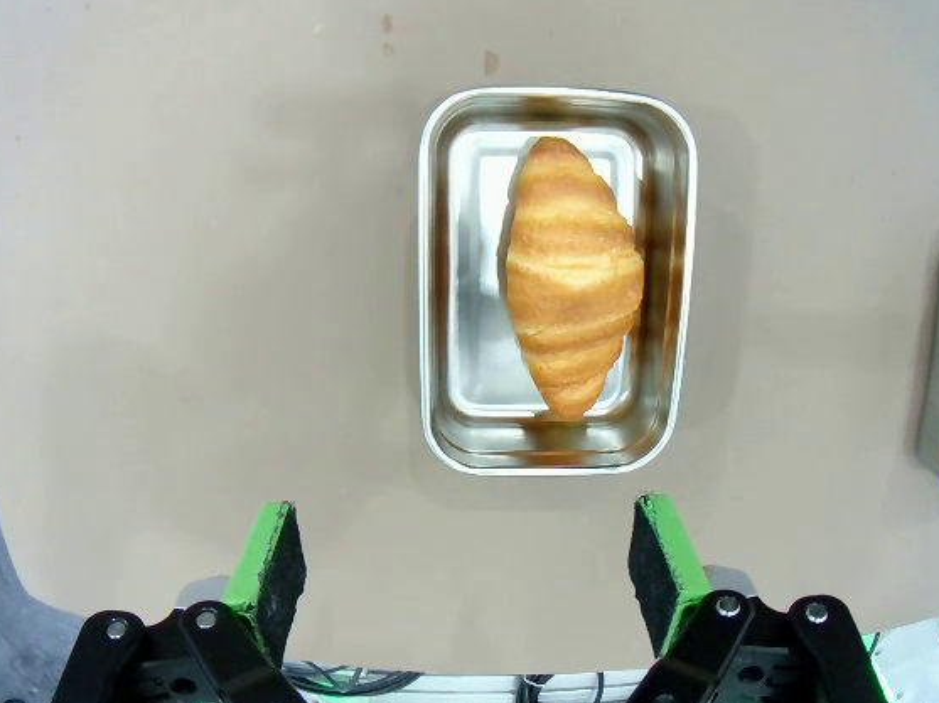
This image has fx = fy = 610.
In the image, does the croissant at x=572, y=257 appear up or down from the container at x=489, y=425? up
If the gripper fingers can only open to 10 centimeters, is the croissant too wide to fit between them? nope
